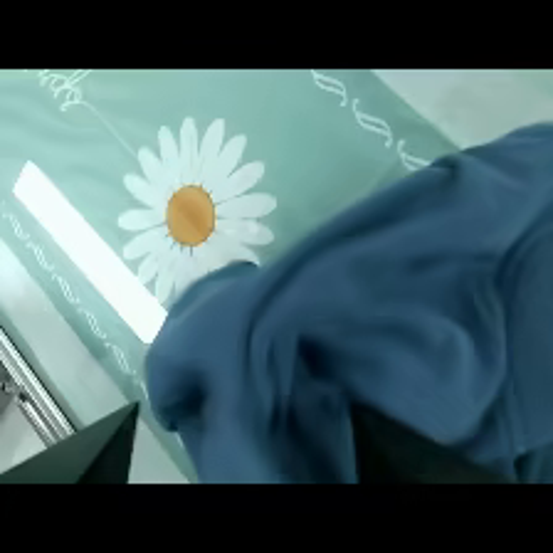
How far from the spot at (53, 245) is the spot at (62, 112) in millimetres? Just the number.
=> 103
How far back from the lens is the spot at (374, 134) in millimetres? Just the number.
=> 313
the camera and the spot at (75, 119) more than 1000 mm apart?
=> no
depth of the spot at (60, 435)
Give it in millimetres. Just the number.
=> 471
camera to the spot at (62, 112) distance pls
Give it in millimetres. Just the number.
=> 434
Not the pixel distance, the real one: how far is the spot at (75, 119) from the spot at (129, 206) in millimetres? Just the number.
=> 84
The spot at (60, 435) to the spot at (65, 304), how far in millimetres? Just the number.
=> 111
